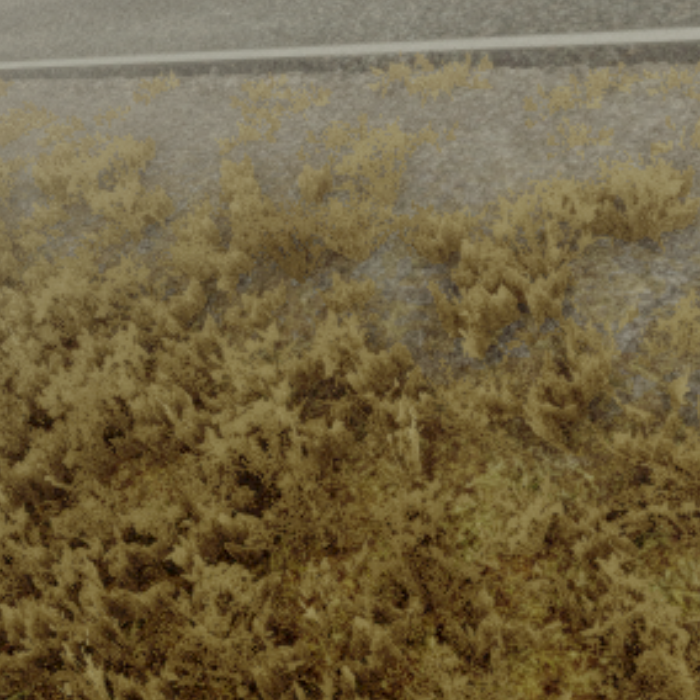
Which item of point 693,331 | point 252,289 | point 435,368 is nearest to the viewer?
point 693,331

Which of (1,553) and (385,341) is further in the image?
(385,341)

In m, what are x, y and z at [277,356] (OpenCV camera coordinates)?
(-0.54, 0.02, 5.55)

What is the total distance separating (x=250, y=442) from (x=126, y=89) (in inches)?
268

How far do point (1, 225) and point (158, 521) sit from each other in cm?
407

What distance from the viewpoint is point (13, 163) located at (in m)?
8.79

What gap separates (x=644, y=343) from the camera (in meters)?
4.78

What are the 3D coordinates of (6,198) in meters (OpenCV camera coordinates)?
(-3.87, -1.70, 8.21)

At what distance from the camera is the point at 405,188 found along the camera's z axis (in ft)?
21.0

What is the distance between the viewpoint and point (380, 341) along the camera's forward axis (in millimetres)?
5332

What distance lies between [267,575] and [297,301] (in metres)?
2.06

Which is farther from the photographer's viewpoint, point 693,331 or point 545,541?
point 693,331

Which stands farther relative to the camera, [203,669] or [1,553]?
[1,553]

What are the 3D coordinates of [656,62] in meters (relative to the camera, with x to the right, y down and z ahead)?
(2.39, -2.34, 6.70)

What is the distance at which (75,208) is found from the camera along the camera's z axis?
7617mm

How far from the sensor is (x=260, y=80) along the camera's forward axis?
28.1 feet

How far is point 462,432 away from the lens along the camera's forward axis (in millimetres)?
4713

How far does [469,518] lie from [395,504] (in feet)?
1.77

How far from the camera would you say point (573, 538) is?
13.6 feet

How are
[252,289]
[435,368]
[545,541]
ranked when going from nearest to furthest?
[545,541] < [435,368] < [252,289]

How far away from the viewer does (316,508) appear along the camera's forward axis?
4387 millimetres

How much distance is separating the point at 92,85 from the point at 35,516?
22.7 feet

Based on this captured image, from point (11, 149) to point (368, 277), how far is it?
5931mm
